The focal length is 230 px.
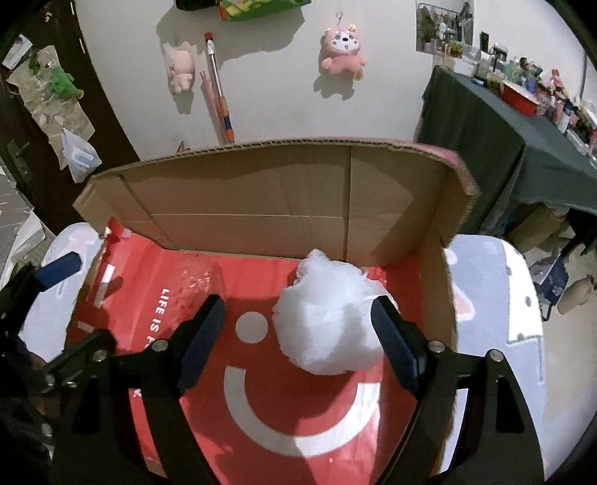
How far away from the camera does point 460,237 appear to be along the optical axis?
0.23 metres

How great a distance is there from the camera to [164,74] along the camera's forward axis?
0.83m

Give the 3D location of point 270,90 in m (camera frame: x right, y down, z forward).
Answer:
(-0.126, -0.711, 0.935)

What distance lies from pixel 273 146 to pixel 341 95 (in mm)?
1028

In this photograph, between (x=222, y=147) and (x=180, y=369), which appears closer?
(x=180, y=369)

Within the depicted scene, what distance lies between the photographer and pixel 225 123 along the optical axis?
90.4 cm

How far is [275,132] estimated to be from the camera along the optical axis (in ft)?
3.74

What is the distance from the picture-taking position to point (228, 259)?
0.25m

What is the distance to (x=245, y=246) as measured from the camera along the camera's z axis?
0.24 m

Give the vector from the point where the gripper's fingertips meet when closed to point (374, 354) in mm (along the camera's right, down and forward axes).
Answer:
(51, 42, 7)

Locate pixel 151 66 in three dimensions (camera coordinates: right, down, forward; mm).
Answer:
(-776, -917, 783)

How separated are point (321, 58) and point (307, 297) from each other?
104.1 centimetres

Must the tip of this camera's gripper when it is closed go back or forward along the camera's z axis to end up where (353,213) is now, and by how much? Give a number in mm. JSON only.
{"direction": "forward", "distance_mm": 41}

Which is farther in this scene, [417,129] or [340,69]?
[417,129]

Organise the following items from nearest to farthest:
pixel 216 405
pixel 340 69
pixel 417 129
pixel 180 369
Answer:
1. pixel 180 369
2. pixel 216 405
3. pixel 340 69
4. pixel 417 129

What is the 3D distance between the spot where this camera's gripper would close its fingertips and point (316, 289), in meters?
0.03

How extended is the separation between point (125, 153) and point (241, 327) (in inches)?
64.73

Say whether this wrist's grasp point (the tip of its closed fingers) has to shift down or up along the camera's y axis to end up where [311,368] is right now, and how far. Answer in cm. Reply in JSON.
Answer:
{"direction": "down", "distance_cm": 5.4}

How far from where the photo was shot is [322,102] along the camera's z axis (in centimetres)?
96.6

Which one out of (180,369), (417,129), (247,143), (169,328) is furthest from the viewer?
(417,129)

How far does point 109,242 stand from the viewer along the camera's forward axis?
0.22 meters

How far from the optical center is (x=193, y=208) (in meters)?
0.20

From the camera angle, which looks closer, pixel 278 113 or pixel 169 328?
pixel 169 328

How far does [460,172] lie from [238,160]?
14.1cm

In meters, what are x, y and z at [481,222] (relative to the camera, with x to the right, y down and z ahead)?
(0.565, -0.049, 0.539)

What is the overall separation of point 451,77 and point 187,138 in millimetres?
1409

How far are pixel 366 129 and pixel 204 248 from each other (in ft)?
3.58
